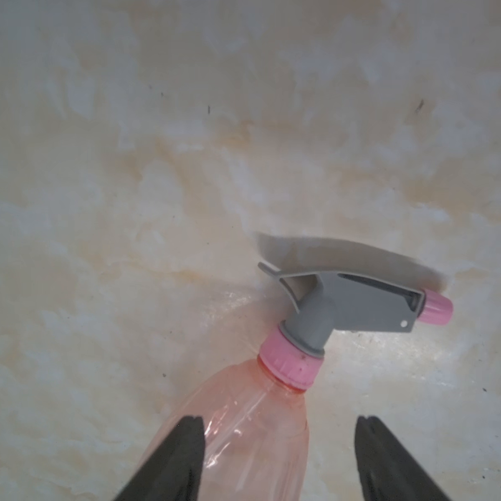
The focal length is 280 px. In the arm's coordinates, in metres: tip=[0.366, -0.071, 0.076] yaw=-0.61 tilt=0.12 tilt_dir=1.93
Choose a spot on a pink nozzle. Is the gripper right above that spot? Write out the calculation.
Pink nozzle: pixel (293, 366)
Going straight down, the gripper lands at: (280, 338)
Gap right in the image: about 0.007 m
Gap up in the image: about -0.010 m
Image right, in the arm's axes = (cos(yaw), sin(yaw)) = (cos(-0.61), sin(-0.61)) = (0.820, -0.573)
Image up, in the arm's axes = (-sin(yaw), cos(yaw)) = (0.573, 0.820)
Move = gap right * image right + gap up * image up = 0.007 * (0.820, -0.573) + (-0.010) * (0.573, 0.820) = (0.000, -0.012) m
New position = tip + move = (0.366, -0.071) + (0.000, -0.012) = (0.366, -0.083) m
Length of the move = sqrt(0.000^2 + (-0.012)^2) = 0.012 m
Lined up (within 0.02 m)? 0.012 < 0.02, so yes
